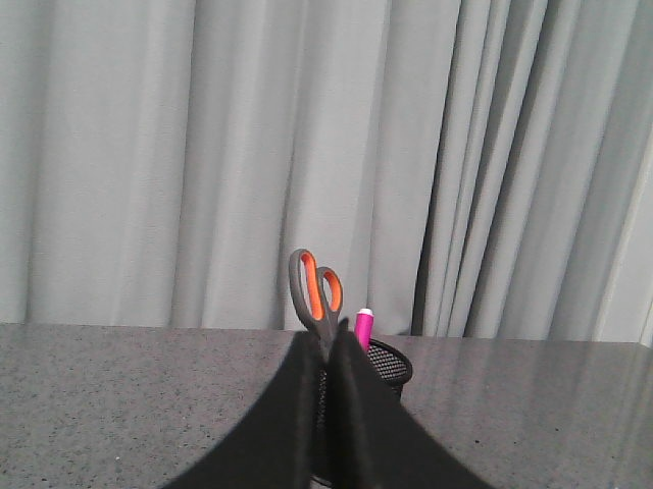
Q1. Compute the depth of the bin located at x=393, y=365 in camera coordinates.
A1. 0.442 metres

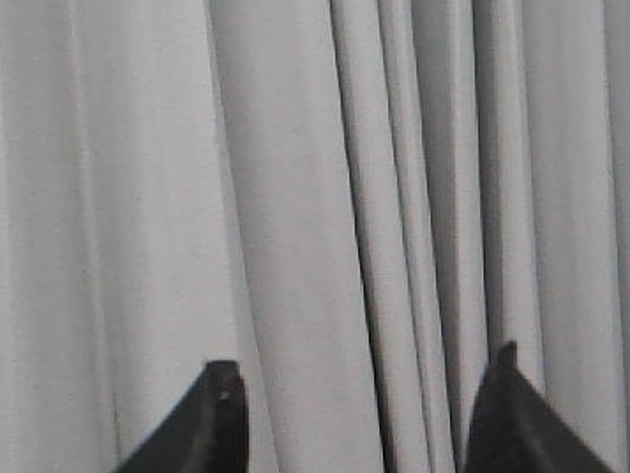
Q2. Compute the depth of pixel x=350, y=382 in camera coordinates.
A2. 0.790 metres

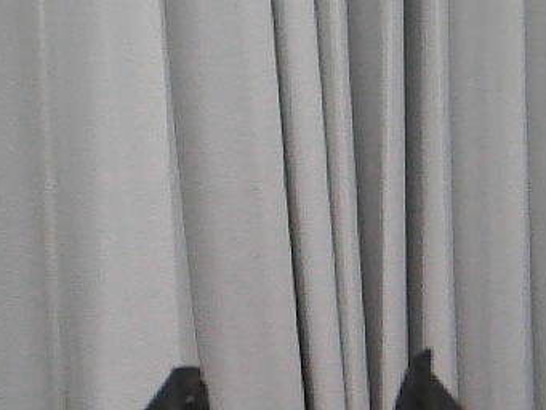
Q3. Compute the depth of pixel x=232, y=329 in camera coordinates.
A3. 0.773 metres

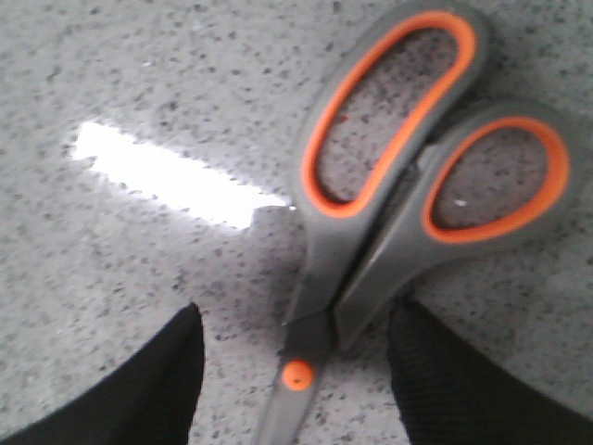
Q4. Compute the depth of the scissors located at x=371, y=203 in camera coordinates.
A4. 0.136 metres

